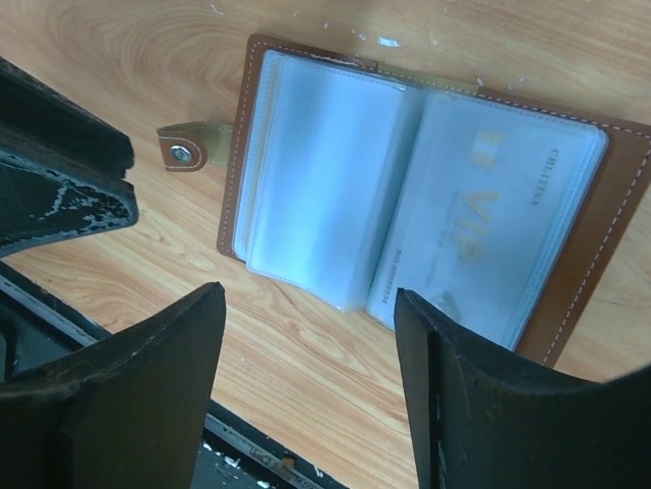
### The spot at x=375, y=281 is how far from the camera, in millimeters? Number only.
184

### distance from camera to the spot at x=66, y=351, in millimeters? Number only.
296

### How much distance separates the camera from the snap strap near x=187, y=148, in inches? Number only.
7.4

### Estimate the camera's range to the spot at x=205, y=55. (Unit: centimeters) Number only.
19.7

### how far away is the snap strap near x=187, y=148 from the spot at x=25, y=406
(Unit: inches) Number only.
6.0

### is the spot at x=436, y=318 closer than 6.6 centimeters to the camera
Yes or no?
No

